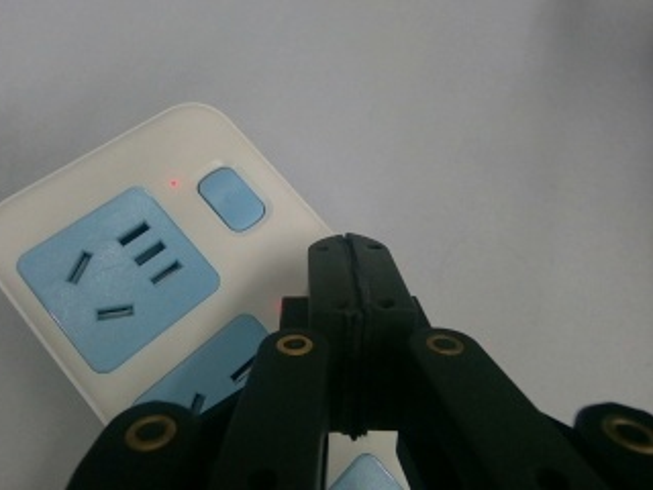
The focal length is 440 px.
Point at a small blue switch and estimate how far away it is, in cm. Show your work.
Pixel: (227, 192)
Endpoints: (210, 174), (253, 223)
Apparent span = sqrt((253 - 210)^2 + (223 - 174)^2) = 65 px
Actual span ≈ 1.8 cm
Depth = focal length * actual span / apparent span = 440 * 1.8 / 65 = 12.2 cm
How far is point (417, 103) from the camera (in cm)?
18.1
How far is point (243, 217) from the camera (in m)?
0.117
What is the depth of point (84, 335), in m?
0.099
